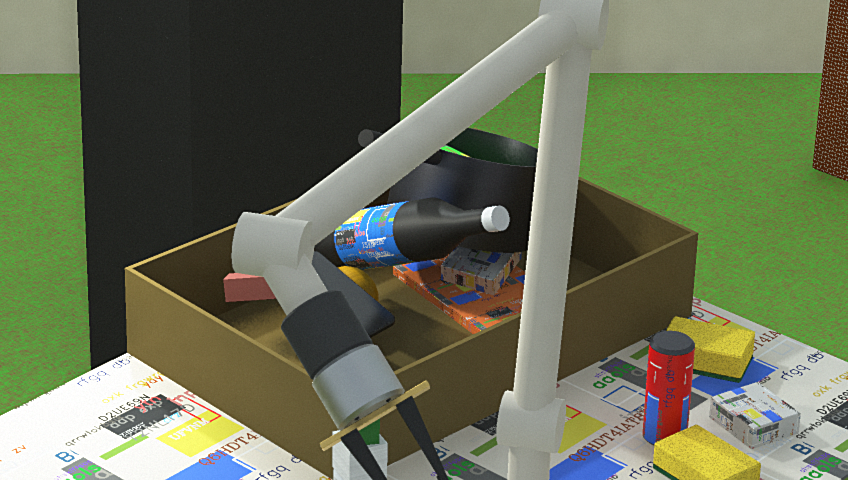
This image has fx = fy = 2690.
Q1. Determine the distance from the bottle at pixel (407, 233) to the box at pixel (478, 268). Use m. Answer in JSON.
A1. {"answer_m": 0.21}

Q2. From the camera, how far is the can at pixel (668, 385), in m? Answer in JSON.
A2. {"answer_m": 3.12}

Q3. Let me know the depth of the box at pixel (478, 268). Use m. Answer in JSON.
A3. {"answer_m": 3.45}

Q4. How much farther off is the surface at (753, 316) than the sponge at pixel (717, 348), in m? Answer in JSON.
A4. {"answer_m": 1.89}

